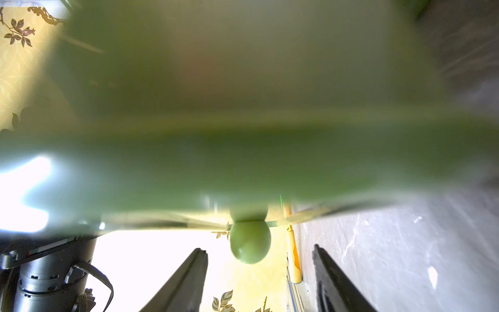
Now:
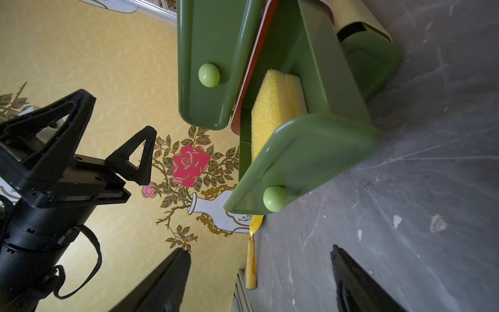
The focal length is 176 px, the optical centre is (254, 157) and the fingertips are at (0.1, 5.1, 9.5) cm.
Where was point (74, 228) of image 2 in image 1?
[74, 267]
